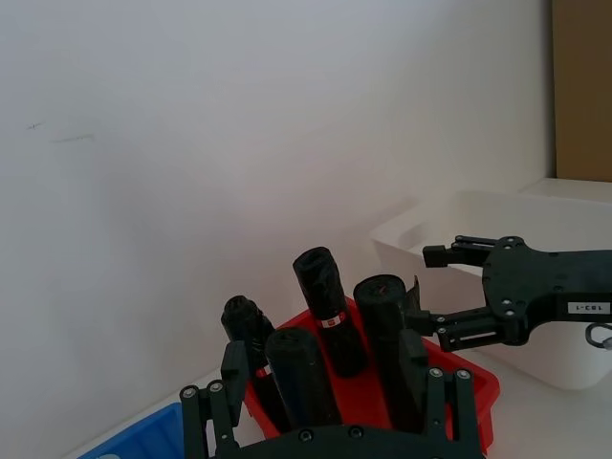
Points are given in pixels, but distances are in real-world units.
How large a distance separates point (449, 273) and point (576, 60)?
0.586 m

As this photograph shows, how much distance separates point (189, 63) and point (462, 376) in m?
0.447

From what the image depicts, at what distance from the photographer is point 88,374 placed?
1.487 ft

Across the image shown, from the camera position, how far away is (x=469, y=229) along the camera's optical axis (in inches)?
23.73

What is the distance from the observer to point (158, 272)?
18.70 inches

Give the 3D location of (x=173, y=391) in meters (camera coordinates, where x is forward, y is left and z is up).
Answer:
(0.509, 0.183, -0.227)

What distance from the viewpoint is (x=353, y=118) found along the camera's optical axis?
57.7 cm

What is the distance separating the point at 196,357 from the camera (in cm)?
51.7

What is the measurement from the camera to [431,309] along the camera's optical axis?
18.72 inches

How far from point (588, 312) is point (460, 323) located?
7.3 cm

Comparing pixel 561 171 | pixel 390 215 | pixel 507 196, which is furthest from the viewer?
pixel 561 171

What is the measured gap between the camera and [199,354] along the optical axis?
0.518m

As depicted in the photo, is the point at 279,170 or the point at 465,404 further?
the point at 279,170

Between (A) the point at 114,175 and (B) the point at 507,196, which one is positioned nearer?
(A) the point at 114,175

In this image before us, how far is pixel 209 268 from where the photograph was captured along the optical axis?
19.96 inches

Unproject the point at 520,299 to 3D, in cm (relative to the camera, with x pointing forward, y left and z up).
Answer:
(22.9, -13.0, -4.6)

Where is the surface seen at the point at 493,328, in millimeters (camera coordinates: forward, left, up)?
(230, -114, -64)

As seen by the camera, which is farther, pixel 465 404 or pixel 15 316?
pixel 15 316

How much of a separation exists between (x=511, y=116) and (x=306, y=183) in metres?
0.478

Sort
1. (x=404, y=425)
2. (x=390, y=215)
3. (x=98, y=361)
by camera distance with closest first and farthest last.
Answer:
1. (x=404, y=425)
2. (x=98, y=361)
3. (x=390, y=215)

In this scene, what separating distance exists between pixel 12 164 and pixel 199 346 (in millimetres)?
307

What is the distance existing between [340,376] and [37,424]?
35.7 centimetres

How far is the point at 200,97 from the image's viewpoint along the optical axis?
18.37 inches
